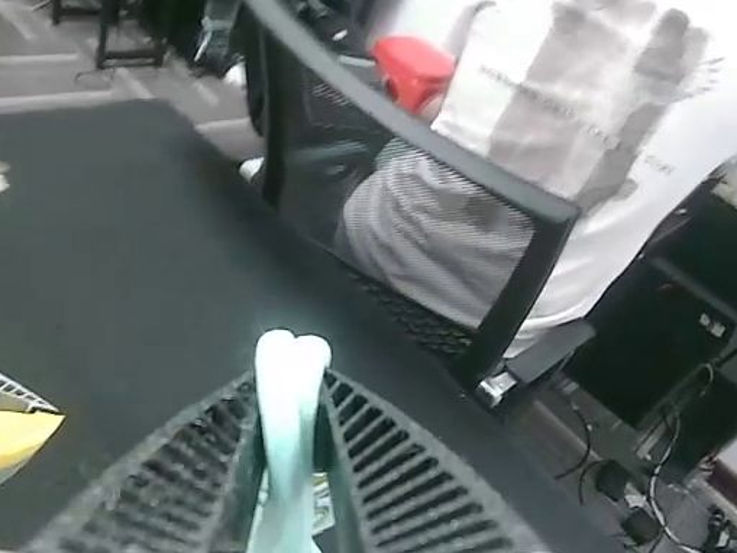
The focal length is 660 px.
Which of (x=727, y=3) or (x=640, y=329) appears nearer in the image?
(x=727, y=3)

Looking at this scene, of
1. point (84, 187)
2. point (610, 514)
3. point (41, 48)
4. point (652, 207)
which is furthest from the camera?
point (41, 48)

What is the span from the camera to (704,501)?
1728 mm

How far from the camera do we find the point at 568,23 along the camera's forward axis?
2.358 ft

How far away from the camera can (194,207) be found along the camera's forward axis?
683mm

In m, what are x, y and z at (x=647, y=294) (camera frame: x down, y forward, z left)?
(0.043, 1.618, -0.668)

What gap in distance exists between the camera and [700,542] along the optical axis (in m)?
1.623

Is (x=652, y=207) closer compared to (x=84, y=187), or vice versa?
(x=84, y=187)

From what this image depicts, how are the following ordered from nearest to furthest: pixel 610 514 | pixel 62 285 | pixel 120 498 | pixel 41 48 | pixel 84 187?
pixel 120 498 < pixel 62 285 < pixel 84 187 < pixel 610 514 < pixel 41 48

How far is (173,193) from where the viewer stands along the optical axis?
69.0cm

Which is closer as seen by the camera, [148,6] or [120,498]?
[120,498]

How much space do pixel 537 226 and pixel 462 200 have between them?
0.128 m

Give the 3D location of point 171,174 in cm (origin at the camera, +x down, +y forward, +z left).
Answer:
(-11.2, 71.3, 21.6)

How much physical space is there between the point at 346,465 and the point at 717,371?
1760 millimetres

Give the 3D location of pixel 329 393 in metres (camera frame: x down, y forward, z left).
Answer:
(0.022, 0.122, 0.007)

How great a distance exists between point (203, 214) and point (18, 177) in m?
0.179

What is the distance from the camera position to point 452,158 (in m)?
0.608

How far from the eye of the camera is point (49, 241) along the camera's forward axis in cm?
57.9

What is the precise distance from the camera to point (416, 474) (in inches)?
3.91

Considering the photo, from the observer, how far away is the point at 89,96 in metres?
1.884

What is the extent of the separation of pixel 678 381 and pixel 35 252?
1.549 metres

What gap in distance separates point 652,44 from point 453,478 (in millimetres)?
709

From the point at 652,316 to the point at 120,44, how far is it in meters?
1.792
